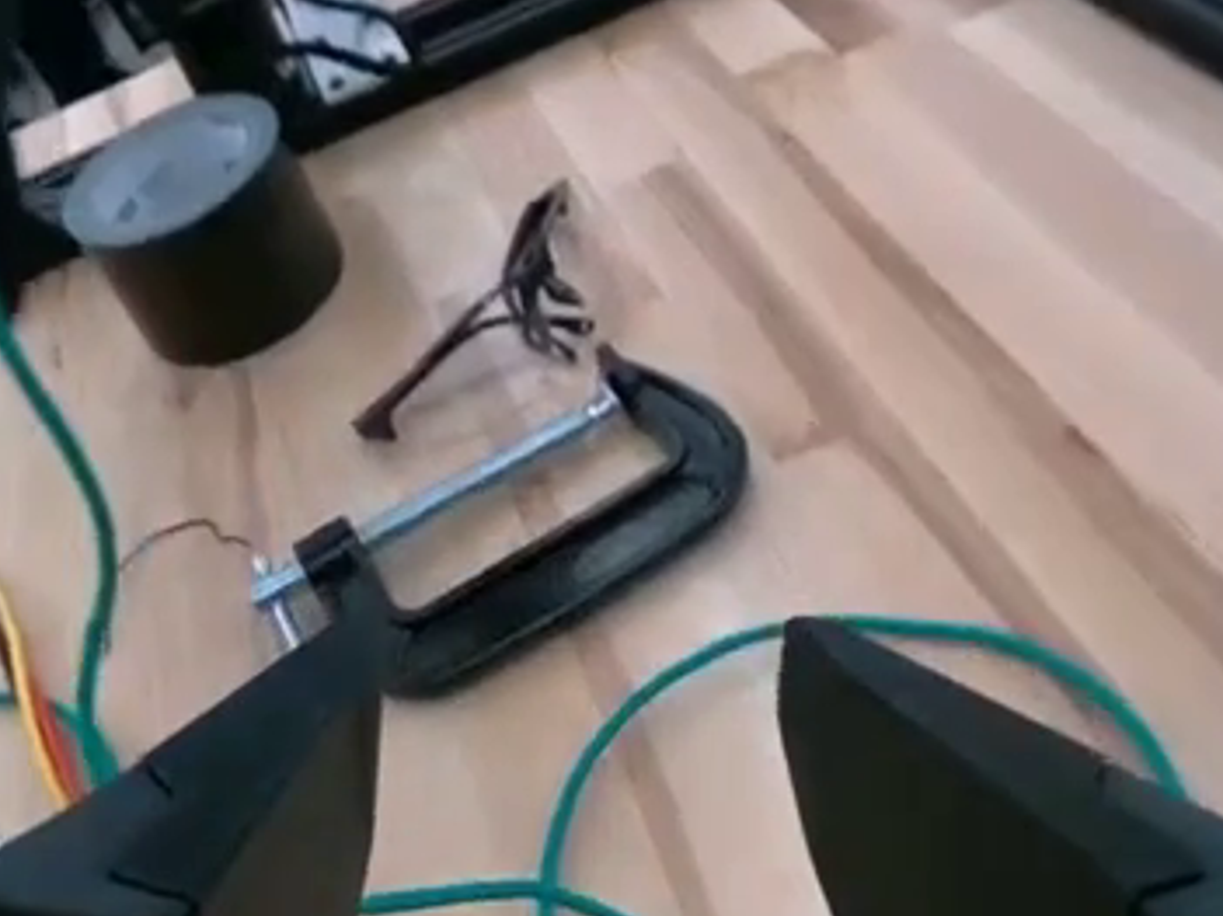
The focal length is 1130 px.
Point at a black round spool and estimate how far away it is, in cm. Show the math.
Location: (196, 221)
Edges: (113, 280), (303, 185)
Size in pixels = sqrt((303 - 113)**2 + (280 - 185)**2) = 212 px
Real size ~ 9.2 cm
Distance from the camera = focal length * real size / size in pixels = 1130 * 9.2 / 212 = 49.0 cm
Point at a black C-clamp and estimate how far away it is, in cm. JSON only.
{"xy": [576, 565], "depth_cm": 37.0}
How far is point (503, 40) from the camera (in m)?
0.600
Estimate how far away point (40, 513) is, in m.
0.488
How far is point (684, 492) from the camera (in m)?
0.376
